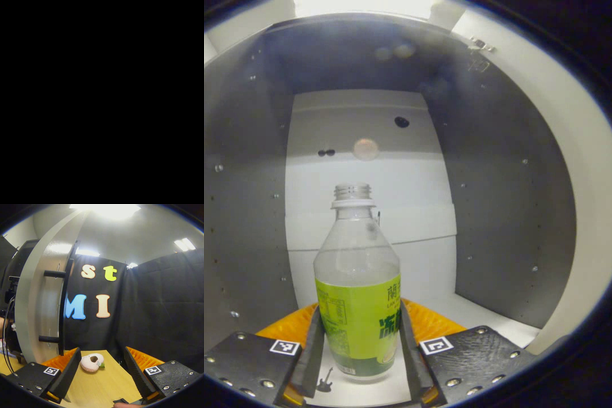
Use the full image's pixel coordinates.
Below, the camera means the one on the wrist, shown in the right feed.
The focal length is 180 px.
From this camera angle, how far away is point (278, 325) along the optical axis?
2.61 inches

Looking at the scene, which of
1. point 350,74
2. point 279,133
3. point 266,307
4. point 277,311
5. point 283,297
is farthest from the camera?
point 350,74

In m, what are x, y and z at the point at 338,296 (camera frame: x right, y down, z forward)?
(-0.036, 0.060, 0.085)

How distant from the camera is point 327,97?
0.38 meters

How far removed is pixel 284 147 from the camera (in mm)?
300

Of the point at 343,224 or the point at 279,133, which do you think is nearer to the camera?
the point at 343,224

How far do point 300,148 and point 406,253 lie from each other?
1.143 ft

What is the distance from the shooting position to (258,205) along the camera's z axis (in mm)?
185

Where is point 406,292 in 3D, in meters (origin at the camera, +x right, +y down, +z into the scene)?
(0.009, 0.219, 0.354)

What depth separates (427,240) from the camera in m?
0.39

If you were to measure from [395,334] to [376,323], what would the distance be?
0.105ft

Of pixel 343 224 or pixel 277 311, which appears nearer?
pixel 343 224

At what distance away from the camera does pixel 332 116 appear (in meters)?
0.37

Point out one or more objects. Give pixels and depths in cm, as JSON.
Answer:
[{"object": "green label", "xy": [358, 294], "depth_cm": 8.6}]

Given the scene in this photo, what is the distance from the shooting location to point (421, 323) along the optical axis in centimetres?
9.2

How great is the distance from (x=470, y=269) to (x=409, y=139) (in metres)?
0.37

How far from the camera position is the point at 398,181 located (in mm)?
390

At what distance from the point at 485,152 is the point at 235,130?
38.3cm
